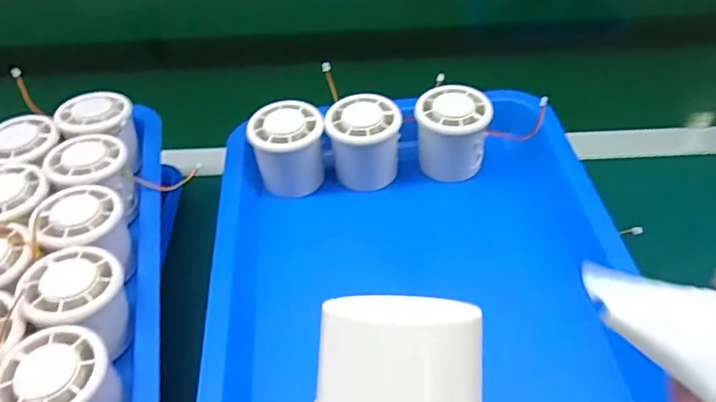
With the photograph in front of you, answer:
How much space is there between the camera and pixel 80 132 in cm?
43.9

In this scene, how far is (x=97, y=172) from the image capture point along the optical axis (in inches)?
15.69

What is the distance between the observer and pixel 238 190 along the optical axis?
41.4 cm

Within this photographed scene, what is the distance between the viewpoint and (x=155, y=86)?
47.72 inches

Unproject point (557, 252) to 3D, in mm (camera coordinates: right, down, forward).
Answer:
(133, 35, 376)

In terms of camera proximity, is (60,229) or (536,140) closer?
(60,229)

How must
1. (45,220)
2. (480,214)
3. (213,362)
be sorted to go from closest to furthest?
(213,362) < (45,220) < (480,214)

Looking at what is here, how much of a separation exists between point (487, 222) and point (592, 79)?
0.718 metres

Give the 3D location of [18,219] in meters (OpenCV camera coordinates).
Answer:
(-0.226, 0.013, 0.374)

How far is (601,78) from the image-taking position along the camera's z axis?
3.278 feet

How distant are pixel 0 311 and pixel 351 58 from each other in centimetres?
99.9

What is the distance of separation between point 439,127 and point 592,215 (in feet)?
0.402

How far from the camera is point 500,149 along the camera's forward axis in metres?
0.444

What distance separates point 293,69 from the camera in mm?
1267

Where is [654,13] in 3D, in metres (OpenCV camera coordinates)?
(0.478, -0.303, 0.905)

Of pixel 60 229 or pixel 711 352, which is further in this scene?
pixel 60 229

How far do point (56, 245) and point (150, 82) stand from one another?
0.931 meters

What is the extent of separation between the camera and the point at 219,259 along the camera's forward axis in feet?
1.216

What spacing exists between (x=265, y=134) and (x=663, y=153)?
18.82 inches

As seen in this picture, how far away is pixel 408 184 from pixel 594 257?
15.2 centimetres

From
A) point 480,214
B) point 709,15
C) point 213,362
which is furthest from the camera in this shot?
point 709,15

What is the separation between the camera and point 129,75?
3.838 feet
